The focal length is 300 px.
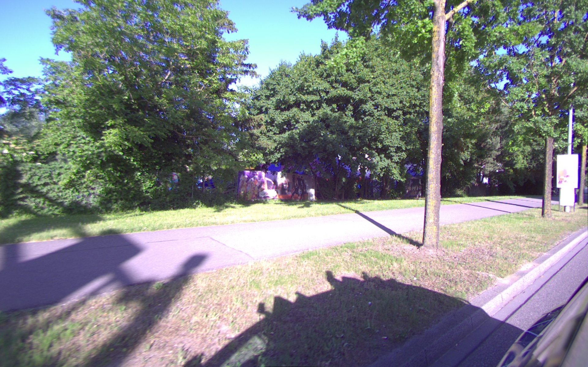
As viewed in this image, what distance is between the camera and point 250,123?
1601 centimetres

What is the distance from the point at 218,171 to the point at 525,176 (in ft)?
138

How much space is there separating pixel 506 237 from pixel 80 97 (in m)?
13.9

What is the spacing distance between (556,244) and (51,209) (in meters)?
14.9

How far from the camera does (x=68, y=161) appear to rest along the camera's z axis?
10695 millimetres

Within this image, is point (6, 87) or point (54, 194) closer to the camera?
point (54, 194)

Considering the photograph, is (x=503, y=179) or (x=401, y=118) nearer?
(x=401, y=118)

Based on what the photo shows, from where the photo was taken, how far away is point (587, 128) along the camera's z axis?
16.4m

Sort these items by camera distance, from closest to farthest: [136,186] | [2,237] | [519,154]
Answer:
[2,237]
[136,186]
[519,154]

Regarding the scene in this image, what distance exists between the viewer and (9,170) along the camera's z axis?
33.5 ft

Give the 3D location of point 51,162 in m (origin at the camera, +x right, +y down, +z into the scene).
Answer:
(-8.58, -0.60, 10.94)

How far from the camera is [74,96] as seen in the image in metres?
10.9

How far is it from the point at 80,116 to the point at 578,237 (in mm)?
16281

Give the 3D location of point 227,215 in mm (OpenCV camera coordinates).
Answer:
(-1949, 1067, 9463)

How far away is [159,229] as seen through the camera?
22.2 ft

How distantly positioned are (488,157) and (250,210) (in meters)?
32.0

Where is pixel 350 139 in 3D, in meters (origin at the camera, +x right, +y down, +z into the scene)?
(3.75, -2.39, 18.84)

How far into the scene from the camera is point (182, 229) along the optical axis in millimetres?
6914

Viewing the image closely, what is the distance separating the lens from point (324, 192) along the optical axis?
22.6 m

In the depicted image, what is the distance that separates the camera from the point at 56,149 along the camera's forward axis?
1146 cm

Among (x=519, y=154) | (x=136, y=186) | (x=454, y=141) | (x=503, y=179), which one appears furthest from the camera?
(x=503, y=179)

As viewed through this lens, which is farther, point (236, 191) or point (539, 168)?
point (539, 168)

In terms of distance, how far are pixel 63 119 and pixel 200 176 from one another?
19.5 ft
